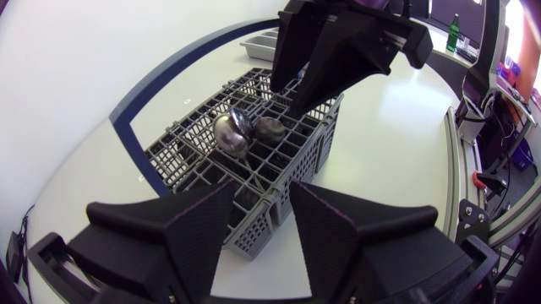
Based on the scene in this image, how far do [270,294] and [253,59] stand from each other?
24.18 inches

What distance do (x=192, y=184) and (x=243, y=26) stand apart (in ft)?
0.459

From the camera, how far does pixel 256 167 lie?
0.168 m

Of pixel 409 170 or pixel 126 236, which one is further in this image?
pixel 409 170

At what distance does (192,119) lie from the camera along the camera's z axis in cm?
22.1

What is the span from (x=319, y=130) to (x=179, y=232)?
0.544 ft

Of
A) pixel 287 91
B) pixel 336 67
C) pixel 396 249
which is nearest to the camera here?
pixel 396 249

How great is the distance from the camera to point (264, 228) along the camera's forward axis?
18.2 centimetres

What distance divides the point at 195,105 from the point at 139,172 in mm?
211

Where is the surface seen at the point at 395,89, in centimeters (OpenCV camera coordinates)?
(35.7, -13.2, 41.5)

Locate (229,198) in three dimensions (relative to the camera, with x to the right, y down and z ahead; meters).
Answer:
(-0.019, 0.035, 0.105)

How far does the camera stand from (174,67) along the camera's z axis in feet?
0.353

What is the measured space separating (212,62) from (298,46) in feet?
1.736

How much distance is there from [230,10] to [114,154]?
776 millimetres

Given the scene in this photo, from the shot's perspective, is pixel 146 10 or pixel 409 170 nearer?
pixel 409 170

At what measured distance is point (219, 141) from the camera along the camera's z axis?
15.7cm

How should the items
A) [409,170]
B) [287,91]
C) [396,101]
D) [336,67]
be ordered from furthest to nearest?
[396,101]
[409,170]
[287,91]
[336,67]

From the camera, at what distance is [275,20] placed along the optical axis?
16.1 cm

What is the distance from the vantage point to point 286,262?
200 mm

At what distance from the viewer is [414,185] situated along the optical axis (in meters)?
0.236

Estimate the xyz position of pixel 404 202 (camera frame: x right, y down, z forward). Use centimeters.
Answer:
(21.7, 9.9, 22.2)

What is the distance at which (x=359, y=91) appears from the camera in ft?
1.365
